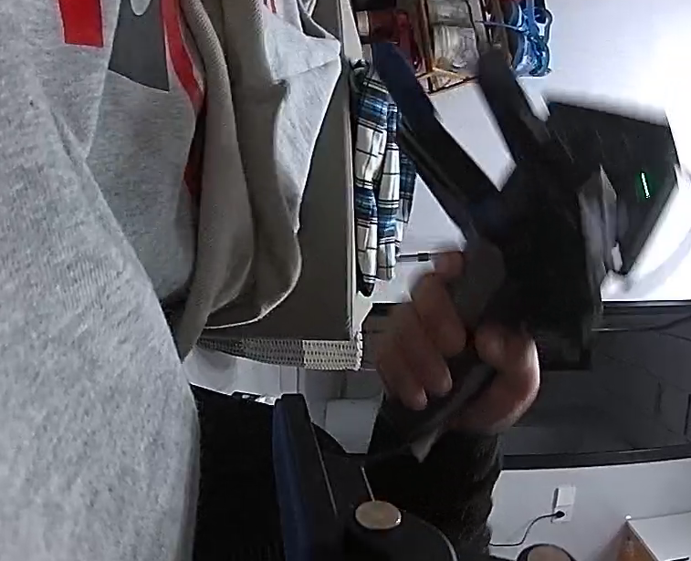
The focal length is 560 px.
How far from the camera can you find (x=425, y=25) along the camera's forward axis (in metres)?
1.37

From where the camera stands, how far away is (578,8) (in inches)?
61.45

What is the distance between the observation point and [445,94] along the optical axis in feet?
5.04

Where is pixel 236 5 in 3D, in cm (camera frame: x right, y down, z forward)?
(-5.8, -16.3, 30.0)

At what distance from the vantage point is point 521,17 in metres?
1.38

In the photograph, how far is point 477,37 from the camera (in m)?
1.37

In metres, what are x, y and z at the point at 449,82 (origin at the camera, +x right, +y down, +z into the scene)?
(0.306, -0.538, 1.472)

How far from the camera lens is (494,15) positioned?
1358 mm

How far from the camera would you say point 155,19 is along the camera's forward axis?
251 millimetres

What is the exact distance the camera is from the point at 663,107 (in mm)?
1561

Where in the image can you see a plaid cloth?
(378, 188)
